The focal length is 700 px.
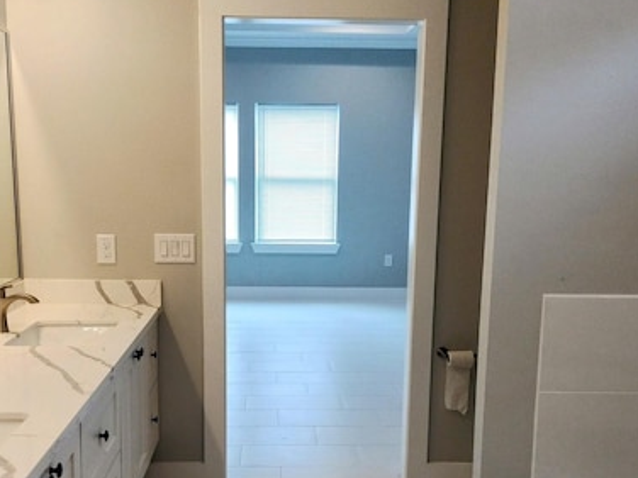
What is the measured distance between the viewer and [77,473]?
163 cm

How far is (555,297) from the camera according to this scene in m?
2.05

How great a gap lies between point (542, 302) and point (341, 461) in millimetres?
1664

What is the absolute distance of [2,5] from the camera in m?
2.70

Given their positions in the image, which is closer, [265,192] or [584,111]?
[584,111]

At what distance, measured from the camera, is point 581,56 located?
2.00m

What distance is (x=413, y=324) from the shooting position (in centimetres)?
298

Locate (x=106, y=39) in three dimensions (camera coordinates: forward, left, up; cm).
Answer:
(279, 83, 77)

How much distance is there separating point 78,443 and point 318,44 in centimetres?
636

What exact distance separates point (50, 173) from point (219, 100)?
74 centimetres

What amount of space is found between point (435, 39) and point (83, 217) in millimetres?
1573

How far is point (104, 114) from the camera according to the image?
282 centimetres

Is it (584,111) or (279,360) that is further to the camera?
(279,360)

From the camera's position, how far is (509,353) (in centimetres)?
207

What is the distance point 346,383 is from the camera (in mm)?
4638

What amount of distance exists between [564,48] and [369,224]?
18.9ft

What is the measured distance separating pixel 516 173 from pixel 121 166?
62.7 inches

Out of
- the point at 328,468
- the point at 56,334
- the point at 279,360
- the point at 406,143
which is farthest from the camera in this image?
the point at 406,143

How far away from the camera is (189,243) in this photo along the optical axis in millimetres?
2879

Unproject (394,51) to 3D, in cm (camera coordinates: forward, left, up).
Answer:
(749, -77, 192)

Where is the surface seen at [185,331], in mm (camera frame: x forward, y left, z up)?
(2925, 565, -393)

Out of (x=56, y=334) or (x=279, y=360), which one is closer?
(x=56, y=334)

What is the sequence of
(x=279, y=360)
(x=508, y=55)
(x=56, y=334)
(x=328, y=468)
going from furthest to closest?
(x=279, y=360) > (x=328, y=468) > (x=56, y=334) > (x=508, y=55)
